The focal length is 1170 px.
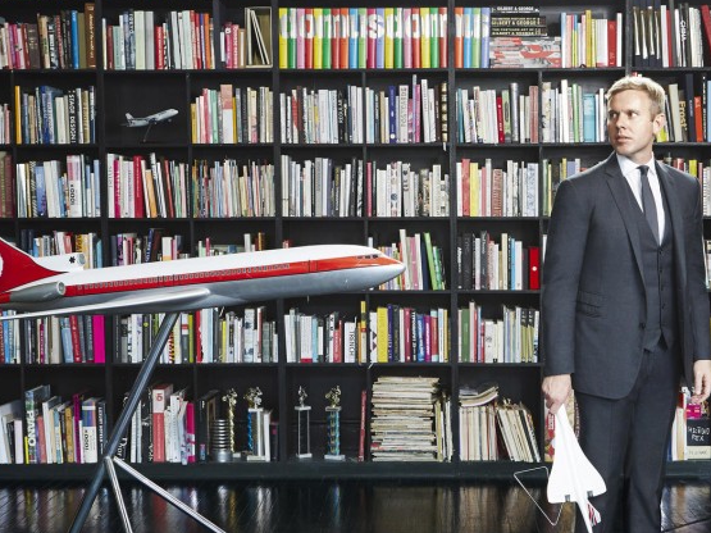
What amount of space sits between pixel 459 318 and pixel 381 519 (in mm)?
1296

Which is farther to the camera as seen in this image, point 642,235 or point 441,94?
point 441,94

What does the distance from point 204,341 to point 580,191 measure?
10.0ft

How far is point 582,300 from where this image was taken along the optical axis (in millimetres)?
3554

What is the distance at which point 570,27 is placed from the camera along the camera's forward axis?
19.7ft

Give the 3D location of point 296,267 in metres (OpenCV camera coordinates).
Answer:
(-0.19, 0.00, 3.75)

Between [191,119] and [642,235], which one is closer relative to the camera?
[642,235]

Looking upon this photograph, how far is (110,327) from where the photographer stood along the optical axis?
6189mm

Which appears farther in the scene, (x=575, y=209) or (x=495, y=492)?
(x=495, y=492)

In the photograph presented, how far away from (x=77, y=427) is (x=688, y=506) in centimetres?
314

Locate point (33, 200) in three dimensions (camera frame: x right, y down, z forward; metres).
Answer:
(-1.68, -0.34, 6.24)

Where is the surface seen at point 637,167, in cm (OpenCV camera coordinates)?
(88, -31, 362)

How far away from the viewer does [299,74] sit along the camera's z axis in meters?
6.29

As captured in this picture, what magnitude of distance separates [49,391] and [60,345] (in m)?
0.38

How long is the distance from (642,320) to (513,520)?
188cm

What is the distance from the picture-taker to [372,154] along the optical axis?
6.45 metres

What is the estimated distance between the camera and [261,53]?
6.12m

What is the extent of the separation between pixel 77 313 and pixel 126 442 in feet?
8.16

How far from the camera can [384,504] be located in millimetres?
5505

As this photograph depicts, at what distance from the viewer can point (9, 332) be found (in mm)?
6241

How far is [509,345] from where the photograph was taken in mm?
6066
